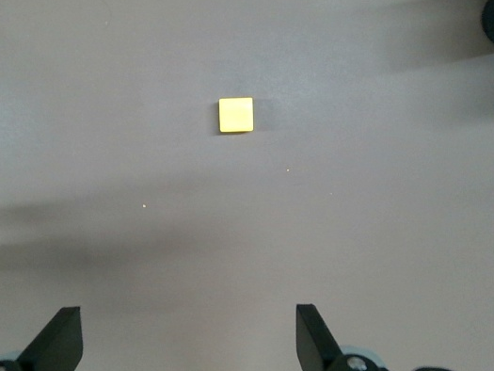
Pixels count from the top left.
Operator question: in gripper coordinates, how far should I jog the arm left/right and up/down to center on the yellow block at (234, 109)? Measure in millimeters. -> Right 47 mm, up 119 mm
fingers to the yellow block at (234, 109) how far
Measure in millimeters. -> Around 417 mm
